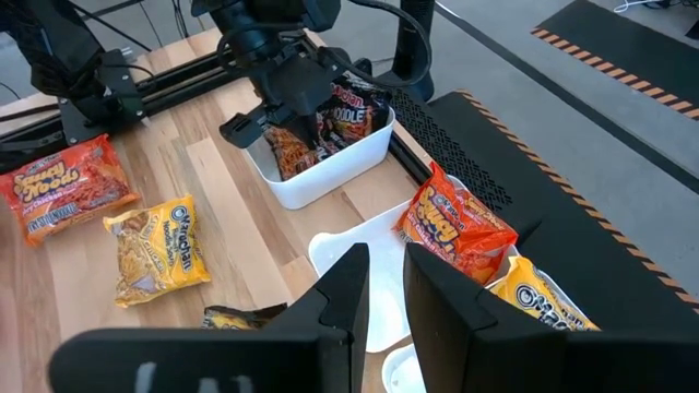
In a straight line, how far is the white rectangular plastic bin at (297,191) from the fingertips? I need it in cm. No need to be exact. Write numbers in words.
Answer: thirty-eight centimetres
In a straight line, how far is the yellow crinkly noodle packet at (161,261) from the fingertips? I need it in cm. No need to be exact. Write numbers in words.
Answer: forty-two centimetres
